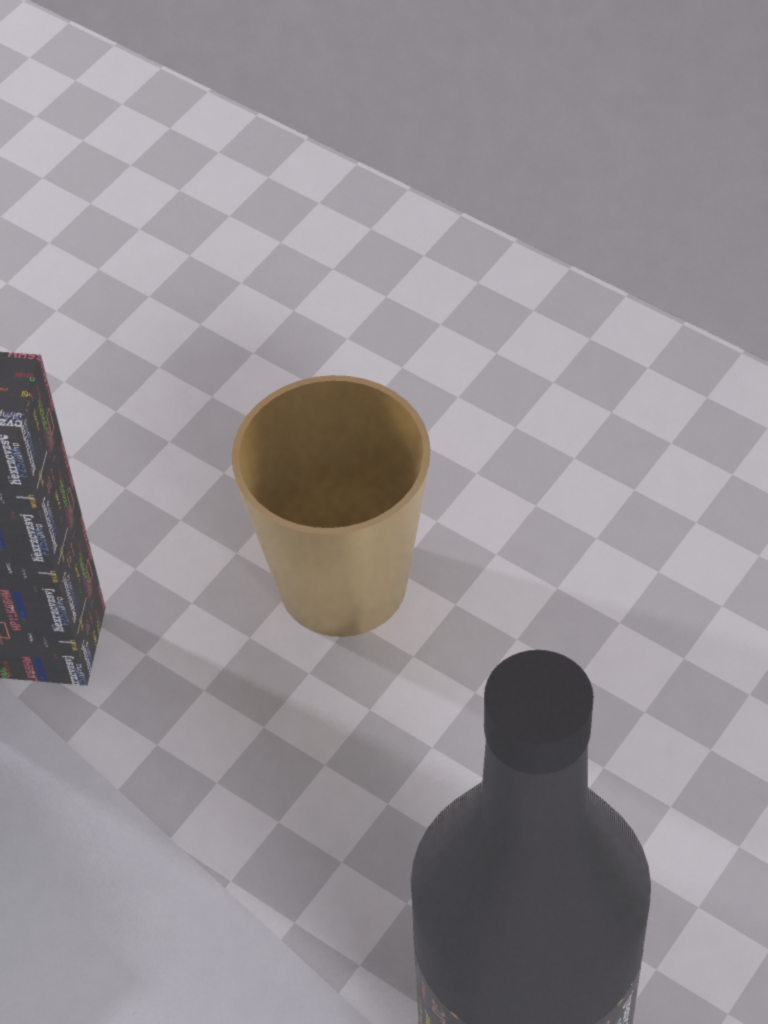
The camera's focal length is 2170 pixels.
Prompt: Need to know the nearer one: the cup located at (334,481) or the bottle located at (530,870).
Response: the bottle

Prompt: If you measured straight from the cup located at (334,481) to the spot at (209,464) with a ruler, what would you get?
Response: about 3.2 in

Prompt: Answer this for the image: the spot at (285,542) closer to the camera than the spot at (86,380)? (yes/no)
Response: yes

Prompt: Depth estimate for the spot at (436,463), please.
Response: about 40.1 in

Prompt: I'd like to know the distance between the spot at (285,542) and the bottle located at (530,870).
Response: about 11.2 in

Prompt: Check whether the spot at (209,464) lies at a greater depth than the spot at (333,918). (yes/no)
Response: yes

Prompt: how far between the spot at (436,463) and the spot at (333,918)
Response: about 9.3 in

Prompt: How far from the camera would you say the spot at (84,681) is?
Response: about 37.4 in

